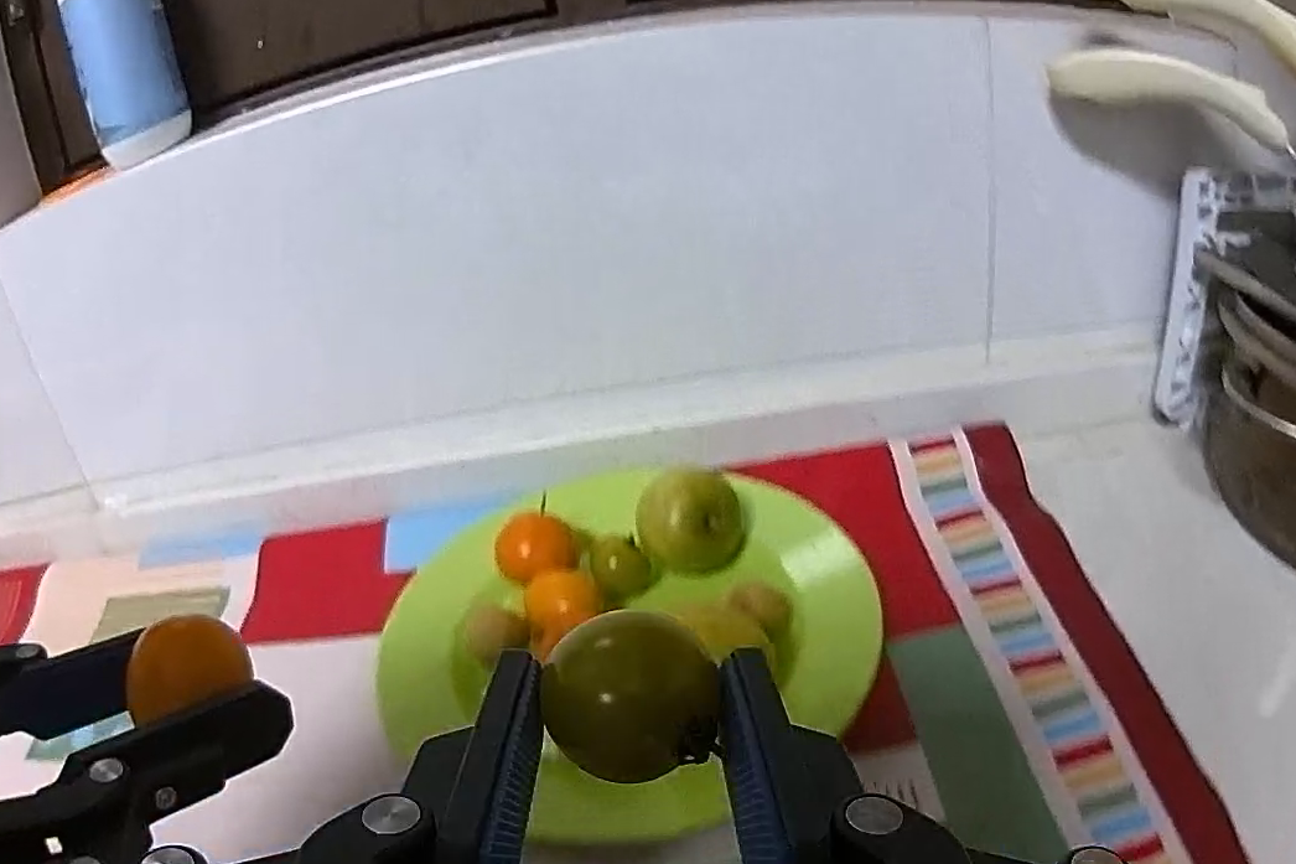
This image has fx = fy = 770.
Pushing the soap bottle at (122,26) away from the dark green round fruit at (628,693): left or right, camera view?
left
If the dark green round fruit at (628,693) were nudged slightly to the left from the camera's view, would the dark green round fruit at (628,693) and the soap bottle at (122,26) end up further apart or closer together?
closer together
